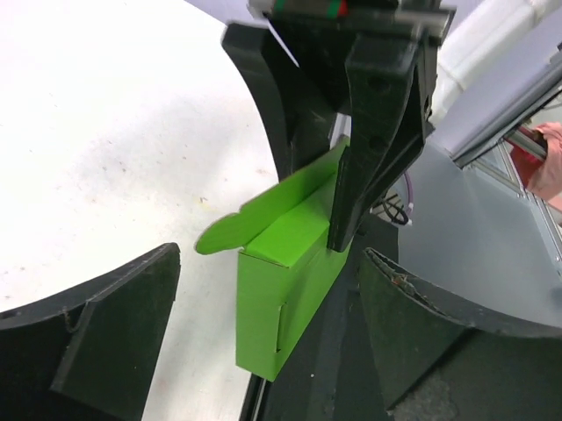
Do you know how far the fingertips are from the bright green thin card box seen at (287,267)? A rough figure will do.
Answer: I estimate 0.01 m.
